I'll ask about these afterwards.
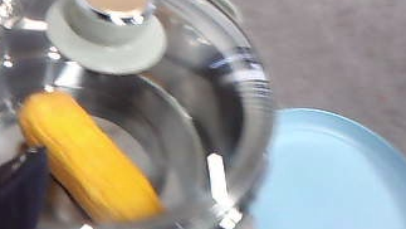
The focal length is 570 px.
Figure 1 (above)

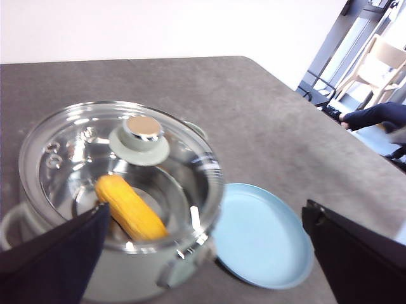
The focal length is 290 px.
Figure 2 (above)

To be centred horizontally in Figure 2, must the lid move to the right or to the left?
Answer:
Right
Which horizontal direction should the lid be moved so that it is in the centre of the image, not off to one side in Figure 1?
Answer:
Right
